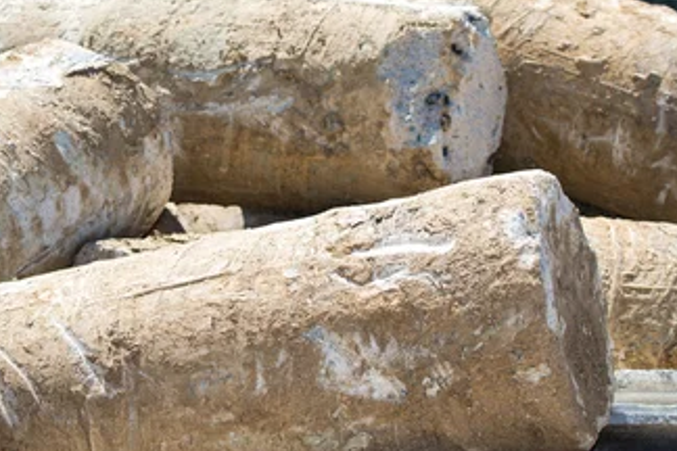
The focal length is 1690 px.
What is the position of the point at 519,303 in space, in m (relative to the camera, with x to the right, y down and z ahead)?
(0.42, 0.18, 3.95)

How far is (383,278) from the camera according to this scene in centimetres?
404

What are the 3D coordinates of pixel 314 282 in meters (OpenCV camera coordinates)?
(-0.06, 0.14, 4.08)

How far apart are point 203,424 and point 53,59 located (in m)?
1.91

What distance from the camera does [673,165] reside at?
5940 millimetres

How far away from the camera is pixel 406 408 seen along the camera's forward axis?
13.3 feet

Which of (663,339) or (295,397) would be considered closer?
(295,397)

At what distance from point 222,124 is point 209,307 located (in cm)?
182

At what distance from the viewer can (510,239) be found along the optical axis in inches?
157

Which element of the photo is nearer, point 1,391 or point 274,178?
point 1,391

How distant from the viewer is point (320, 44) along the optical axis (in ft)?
18.8

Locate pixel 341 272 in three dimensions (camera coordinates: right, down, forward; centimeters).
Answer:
(1, 11, 408)

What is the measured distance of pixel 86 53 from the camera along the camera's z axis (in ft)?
18.5

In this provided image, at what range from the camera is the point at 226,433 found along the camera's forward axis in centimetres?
411

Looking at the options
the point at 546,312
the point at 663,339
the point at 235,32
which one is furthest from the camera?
the point at 235,32

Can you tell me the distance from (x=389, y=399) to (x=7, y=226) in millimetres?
1616

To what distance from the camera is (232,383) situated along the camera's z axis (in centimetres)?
409

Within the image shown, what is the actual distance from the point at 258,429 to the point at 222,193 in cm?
208

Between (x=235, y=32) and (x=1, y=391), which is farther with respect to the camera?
(x=235, y=32)

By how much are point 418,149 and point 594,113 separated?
30.3 inches

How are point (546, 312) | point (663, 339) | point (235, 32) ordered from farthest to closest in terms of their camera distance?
point (235, 32) → point (663, 339) → point (546, 312)

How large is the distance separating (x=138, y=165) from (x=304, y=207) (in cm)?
67

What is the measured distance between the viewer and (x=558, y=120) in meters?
6.06
